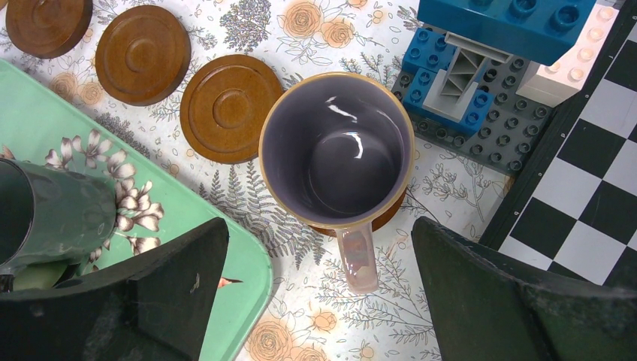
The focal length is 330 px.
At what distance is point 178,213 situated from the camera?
12.71 inches

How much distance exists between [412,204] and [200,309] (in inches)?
8.35

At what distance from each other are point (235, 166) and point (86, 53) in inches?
9.22

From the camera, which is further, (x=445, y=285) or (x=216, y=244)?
(x=216, y=244)

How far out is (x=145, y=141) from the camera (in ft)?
1.13

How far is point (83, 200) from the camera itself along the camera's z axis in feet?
0.97

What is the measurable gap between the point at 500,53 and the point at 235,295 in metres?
0.28

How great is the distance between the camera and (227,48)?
1.105 ft

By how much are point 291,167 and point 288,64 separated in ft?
0.45

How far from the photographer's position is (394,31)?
30.6 cm

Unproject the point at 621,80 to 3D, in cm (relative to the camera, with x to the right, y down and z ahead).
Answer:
(23.0, -7.9, 24.7)

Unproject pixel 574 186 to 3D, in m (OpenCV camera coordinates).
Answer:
(0.193, 0.001, 0.246)

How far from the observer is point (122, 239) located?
0.33m

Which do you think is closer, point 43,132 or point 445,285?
point 445,285

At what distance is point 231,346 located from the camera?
11.70 inches

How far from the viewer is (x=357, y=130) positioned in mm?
283

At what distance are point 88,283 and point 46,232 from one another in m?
0.25

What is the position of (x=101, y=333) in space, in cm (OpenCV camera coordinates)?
(-4.5, 3.0, 6.5)

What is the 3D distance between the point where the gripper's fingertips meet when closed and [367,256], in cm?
4.7

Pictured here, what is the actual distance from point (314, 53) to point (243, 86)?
0.252 feet

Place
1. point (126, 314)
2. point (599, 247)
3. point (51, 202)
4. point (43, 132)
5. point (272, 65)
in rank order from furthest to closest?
point (43, 132)
point (272, 65)
point (51, 202)
point (599, 247)
point (126, 314)

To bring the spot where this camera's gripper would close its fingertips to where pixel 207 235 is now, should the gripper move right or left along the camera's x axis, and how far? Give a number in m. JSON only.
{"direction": "left", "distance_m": 0.043}

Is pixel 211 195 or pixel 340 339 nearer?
pixel 340 339

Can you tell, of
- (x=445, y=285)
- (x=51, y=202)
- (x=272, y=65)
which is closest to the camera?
(x=445, y=285)

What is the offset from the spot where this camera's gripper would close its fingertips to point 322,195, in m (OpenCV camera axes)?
(0.002, -0.009, 0.136)

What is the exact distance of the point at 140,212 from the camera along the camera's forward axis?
13.01 inches

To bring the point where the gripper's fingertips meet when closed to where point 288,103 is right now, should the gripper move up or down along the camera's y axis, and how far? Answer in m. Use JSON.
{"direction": "up", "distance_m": 0.065}
